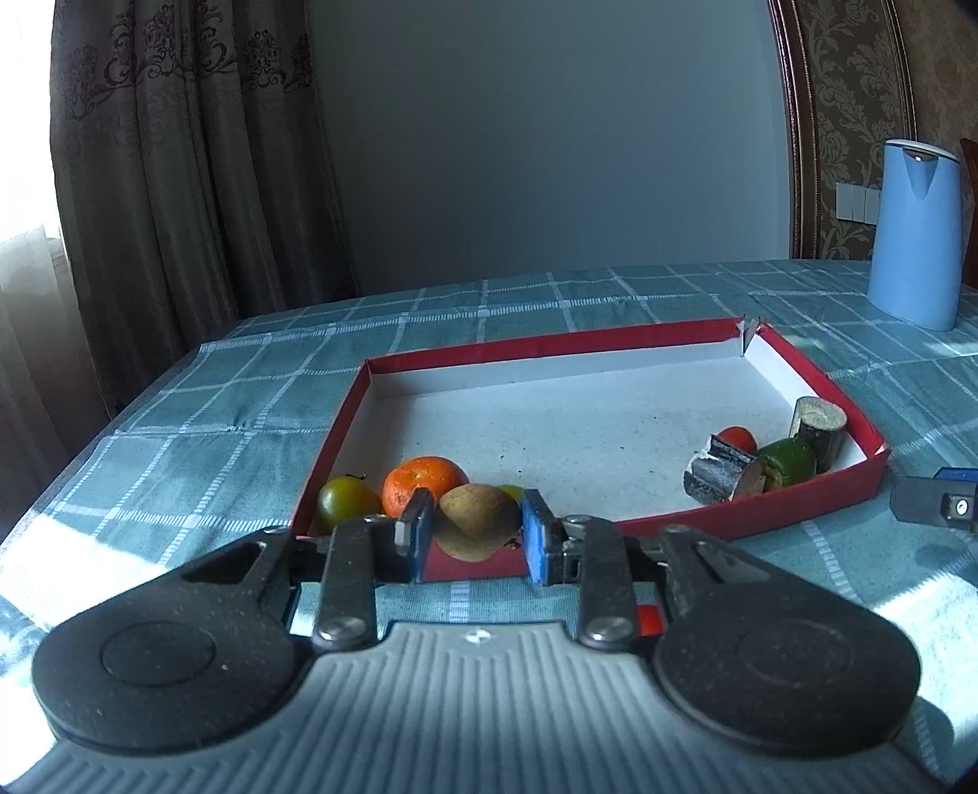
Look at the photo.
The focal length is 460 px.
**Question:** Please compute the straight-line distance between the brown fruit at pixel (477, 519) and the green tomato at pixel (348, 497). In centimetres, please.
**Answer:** 9.5 cm or so.

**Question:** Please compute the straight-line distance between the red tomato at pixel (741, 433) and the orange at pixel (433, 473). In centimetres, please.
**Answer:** 16.8 cm or so.

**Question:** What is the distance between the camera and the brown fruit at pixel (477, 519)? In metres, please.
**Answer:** Looks like 0.138 m.

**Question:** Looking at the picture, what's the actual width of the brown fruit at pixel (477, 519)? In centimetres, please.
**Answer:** My estimate is 2.7 cm.

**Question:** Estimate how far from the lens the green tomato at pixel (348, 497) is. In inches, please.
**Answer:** 8.2 in, roughly.

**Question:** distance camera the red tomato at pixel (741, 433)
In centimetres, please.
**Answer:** It's 22.1 cm away.

